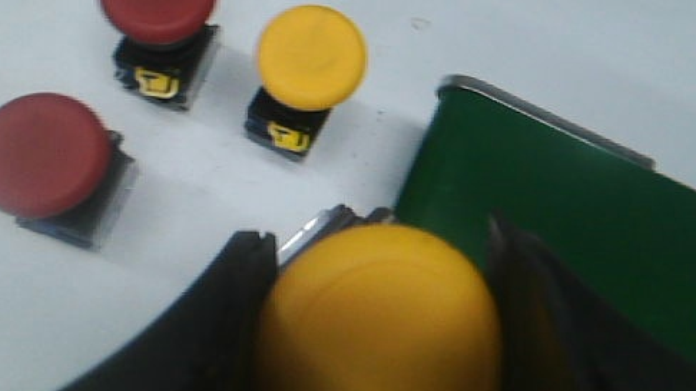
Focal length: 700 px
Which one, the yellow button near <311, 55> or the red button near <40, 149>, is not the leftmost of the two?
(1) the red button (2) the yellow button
2

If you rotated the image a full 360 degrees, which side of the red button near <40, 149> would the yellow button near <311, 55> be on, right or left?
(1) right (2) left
1

